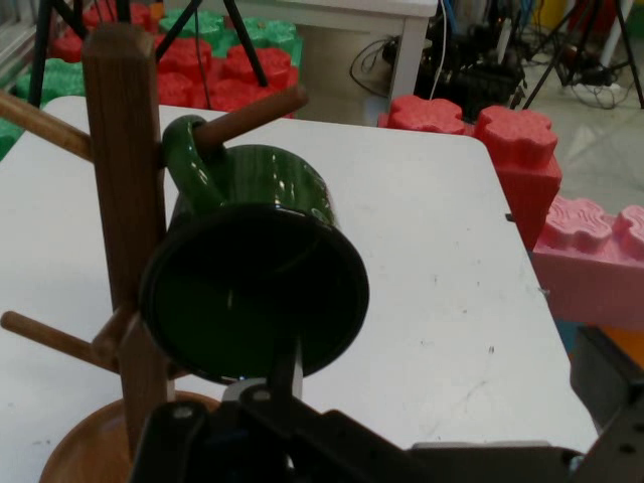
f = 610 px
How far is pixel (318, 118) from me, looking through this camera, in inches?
Close to 82.3 inches.

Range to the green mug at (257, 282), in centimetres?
30.3 centimetres from the camera.

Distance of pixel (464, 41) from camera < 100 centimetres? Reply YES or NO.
NO.

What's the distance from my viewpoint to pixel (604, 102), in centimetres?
The depth is 245.6 centimetres.

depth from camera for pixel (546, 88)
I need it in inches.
About 99.5 inches.

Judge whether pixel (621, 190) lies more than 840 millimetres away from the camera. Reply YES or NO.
YES.

